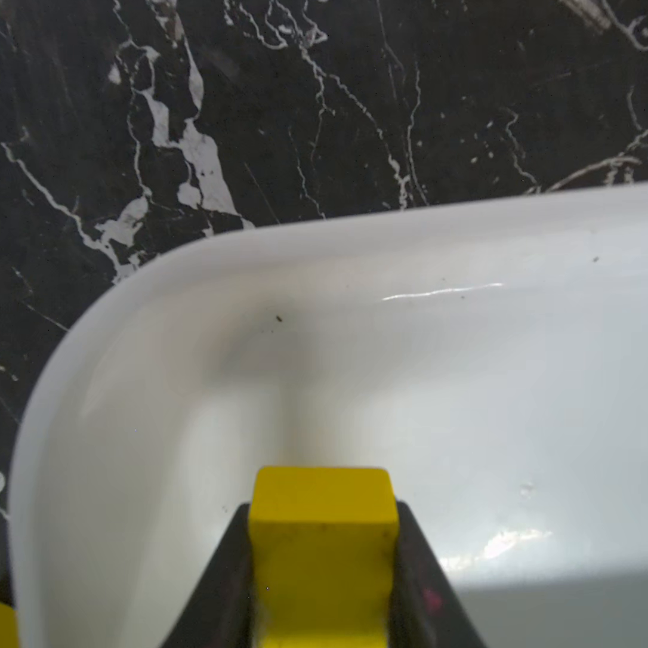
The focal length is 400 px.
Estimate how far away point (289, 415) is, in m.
0.132
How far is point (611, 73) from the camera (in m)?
0.127
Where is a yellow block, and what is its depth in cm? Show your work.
Position in the image: (321, 515)
Edge pixels: (253, 566), (392, 566)
Apparent span = 392 - 253 = 139 px
Physical span: about 2.6 cm
Distance from the camera = focal length * physical span / apparent span = 400 * 2.6 / 139 = 7.5 cm
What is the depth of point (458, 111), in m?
0.129
